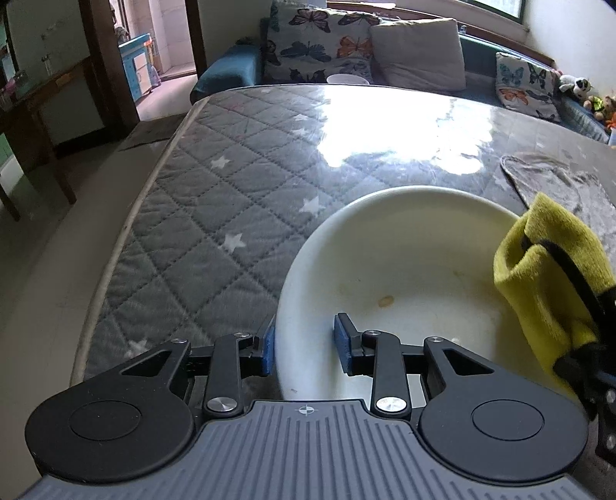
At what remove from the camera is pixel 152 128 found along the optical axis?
1.797 m

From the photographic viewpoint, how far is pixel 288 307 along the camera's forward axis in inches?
5.53

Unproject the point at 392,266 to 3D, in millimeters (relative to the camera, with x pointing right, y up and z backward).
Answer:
(58, -8, -186)

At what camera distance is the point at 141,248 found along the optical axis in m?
0.227

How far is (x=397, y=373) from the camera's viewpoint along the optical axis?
0.075 m

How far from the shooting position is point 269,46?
1257 mm

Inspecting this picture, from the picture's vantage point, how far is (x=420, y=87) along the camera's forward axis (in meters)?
1.346

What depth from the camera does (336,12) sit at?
3.702 ft

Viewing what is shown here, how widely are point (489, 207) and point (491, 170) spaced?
171 millimetres

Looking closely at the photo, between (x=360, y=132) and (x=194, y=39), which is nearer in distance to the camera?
(x=360, y=132)

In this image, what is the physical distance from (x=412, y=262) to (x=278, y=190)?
0.143m

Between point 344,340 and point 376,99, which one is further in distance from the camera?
point 376,99

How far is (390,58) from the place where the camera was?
1296 mm

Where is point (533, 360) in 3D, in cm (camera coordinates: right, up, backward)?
(15.5, -7.3, -14.1)

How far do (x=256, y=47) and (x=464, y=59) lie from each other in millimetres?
1299

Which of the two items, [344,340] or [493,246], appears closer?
[344,340]

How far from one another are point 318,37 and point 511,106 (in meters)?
1.283

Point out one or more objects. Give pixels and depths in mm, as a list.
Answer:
- quilted worktop [216,200]: 262 mm
